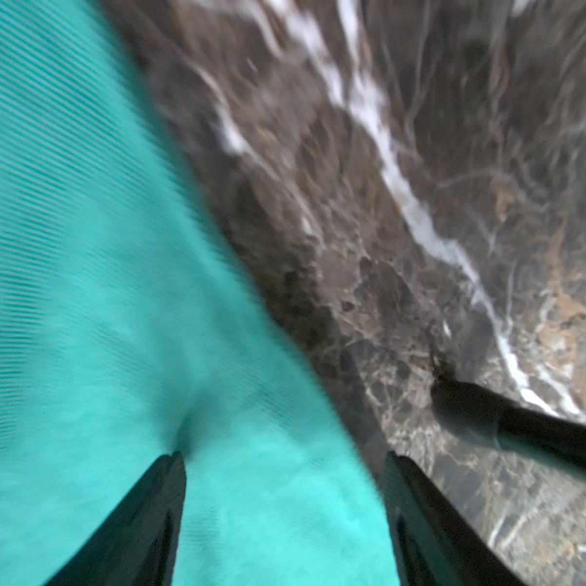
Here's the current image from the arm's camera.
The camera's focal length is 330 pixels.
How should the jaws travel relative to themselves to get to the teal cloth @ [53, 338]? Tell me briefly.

It needs 6.4 centimetres left, 3.5 centimetres up and 1.2 centimetres forward.

